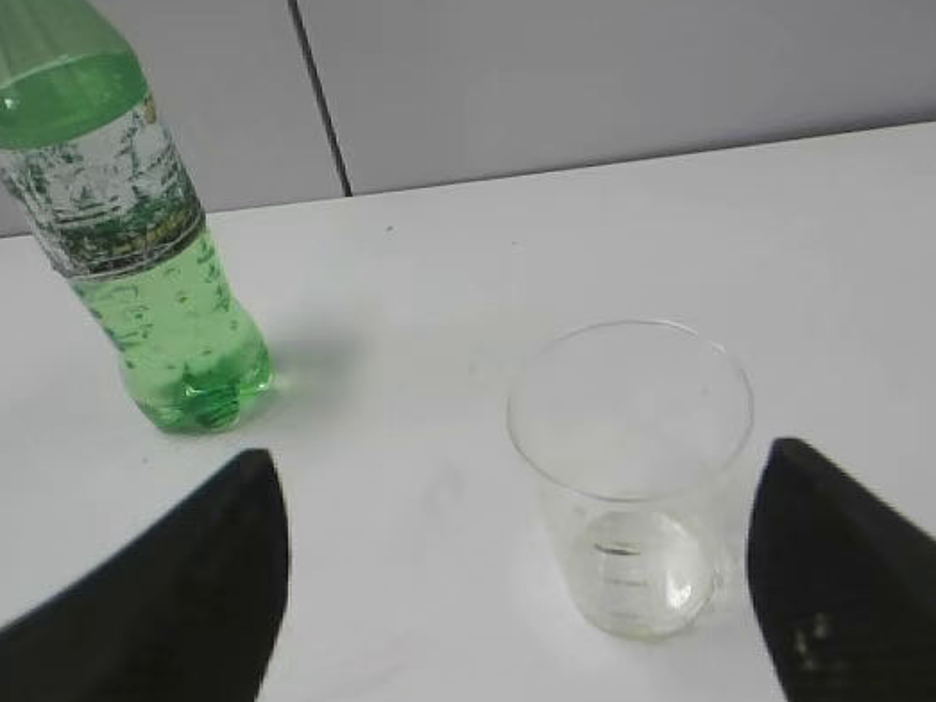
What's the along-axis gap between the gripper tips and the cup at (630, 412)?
~8.0 in
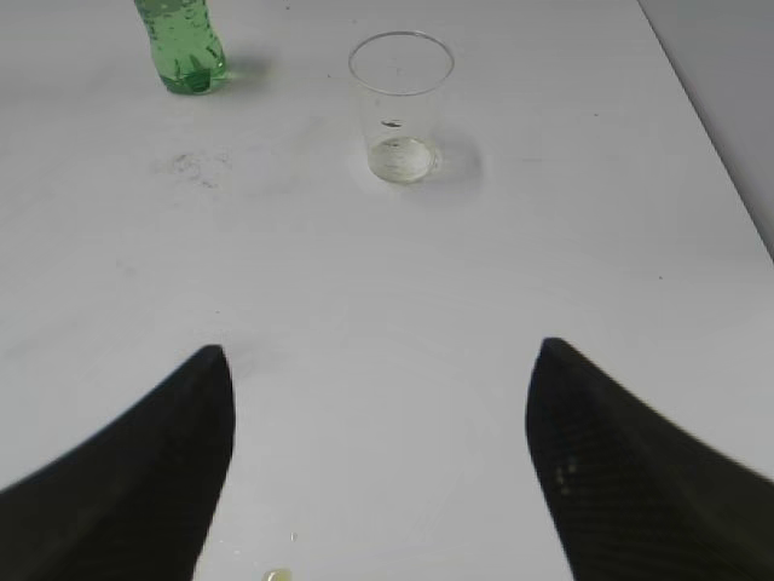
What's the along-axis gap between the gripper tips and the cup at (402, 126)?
~12.6 in
